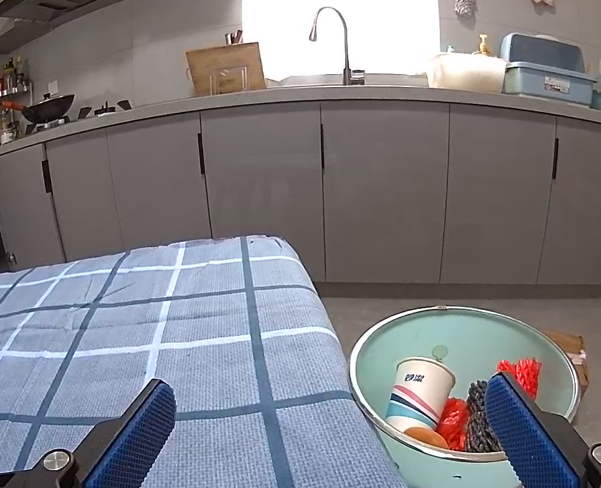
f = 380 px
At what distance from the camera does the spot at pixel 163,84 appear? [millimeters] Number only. 1787
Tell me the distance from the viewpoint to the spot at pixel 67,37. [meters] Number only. 1.759
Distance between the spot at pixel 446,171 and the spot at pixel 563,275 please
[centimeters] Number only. 65.2
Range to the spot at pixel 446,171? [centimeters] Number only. 120.0
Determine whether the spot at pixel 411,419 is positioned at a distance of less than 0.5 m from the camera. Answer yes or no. Yes
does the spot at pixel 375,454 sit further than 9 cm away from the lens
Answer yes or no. Yes
